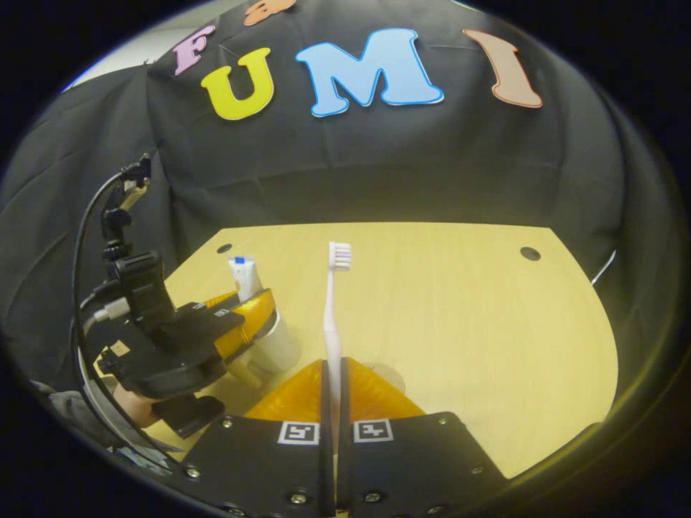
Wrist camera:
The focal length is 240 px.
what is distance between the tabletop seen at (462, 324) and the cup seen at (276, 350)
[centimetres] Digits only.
26.4
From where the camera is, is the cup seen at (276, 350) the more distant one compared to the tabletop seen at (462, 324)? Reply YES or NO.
NO.
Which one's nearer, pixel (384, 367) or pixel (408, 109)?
pixel (384, 367)
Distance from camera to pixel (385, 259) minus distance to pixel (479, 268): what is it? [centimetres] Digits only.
8.2
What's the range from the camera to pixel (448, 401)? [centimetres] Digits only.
20.4
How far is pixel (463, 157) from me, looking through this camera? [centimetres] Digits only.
44.4
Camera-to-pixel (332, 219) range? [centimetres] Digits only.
70.1
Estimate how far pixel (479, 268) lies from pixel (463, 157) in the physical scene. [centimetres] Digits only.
29.4
